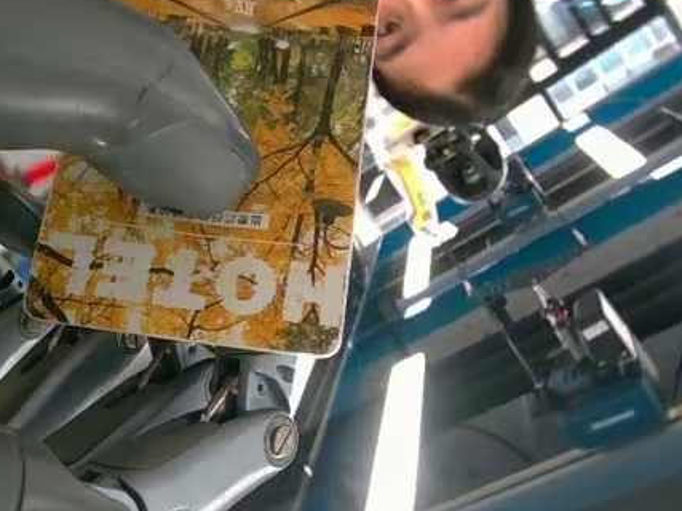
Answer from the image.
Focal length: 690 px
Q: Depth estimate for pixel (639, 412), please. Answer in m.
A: It's roughly 1.925 meters from the lens.
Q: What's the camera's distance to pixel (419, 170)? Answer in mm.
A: 2034 millimeters, roughly.
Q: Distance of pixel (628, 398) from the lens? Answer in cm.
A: Roughly 193.8 centimeters from the viewpoint.
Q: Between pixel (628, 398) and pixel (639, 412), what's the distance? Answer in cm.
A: Approximately 4.4 centimeters.
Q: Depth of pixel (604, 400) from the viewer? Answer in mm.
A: Approximately 1977 millimeters.
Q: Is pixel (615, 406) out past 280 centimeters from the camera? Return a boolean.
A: False
